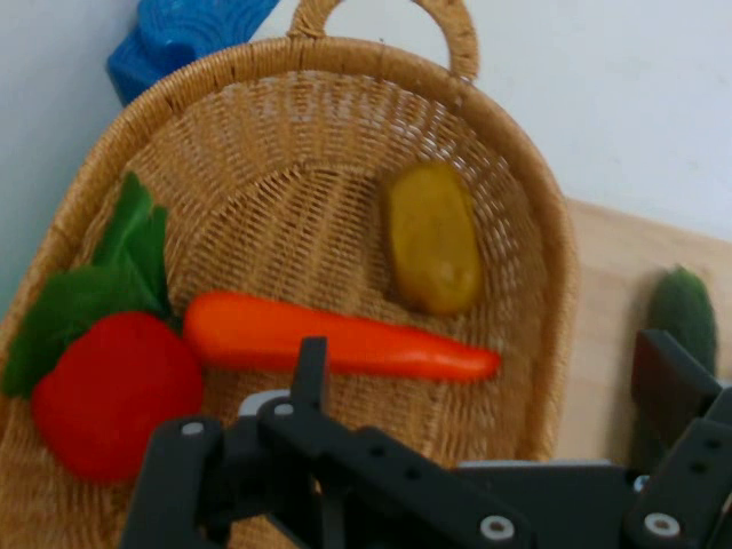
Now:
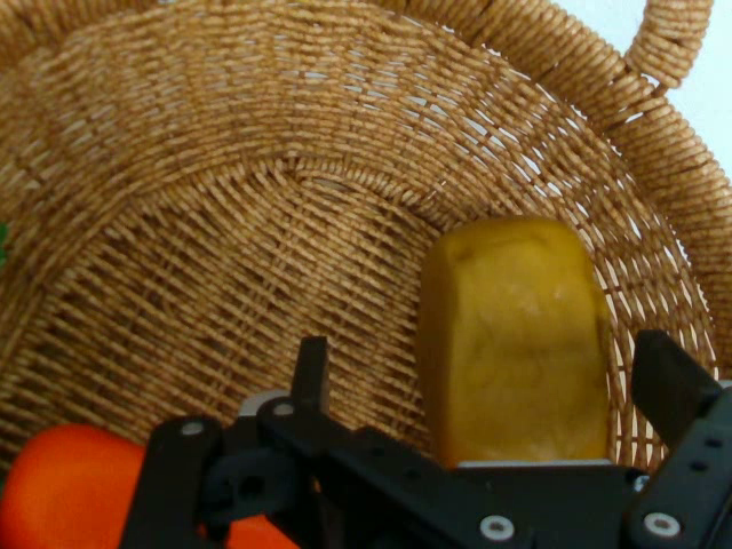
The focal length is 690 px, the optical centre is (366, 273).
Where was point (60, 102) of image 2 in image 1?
[183, 144]
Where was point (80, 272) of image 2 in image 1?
[201, 233]
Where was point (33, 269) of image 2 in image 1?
[177, 234]
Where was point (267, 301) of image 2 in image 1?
[299, 236]
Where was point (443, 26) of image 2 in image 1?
[363, 75]
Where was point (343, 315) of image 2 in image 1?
[342, 238]
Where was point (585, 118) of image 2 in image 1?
[443, 106]
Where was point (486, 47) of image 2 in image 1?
[386, 81]
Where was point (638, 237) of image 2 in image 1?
[488, 164]
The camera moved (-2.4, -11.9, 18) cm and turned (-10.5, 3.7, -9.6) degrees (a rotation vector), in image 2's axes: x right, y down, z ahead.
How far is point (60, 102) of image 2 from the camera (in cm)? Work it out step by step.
Same point in image 1: (183, 144)
Lens distortion: small
Corrected for the turn = (183, 144) rotated by (10.5, -3.7, 9.6) degrees = (160, -32)
Disparity in y = -32 - 102 = -134 px
Pixels from centre = -32 - 273 = -305 px
Depth = (focal length * move down - pixels from centre * move ahead) / disparity = (690 * (-11.9) - (-305) * 18) / (-134) = (-8211 - (-5490)) / (-134) = -2721 / (-134) = 20.3 cm
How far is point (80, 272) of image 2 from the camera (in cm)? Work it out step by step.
Same point in image 1: (201, 233)
Lens distortion: small
Corrected for the turn = (201, 233) rotated by (10.5, -3.7, 9.6) degrees = (167, 69)
Disparity in y = 69 - 272 = -203 px
Pixels from centre = 69 - 273 = -204 px
Depth = (focal length * move down - pixels from centre * move ahead) / disparity = (690 * (-11.9) - (-204) * 18) / (-203) = (-8211 - (-3672)) / (-203) = -4539 / (-203) = 22.4 cm
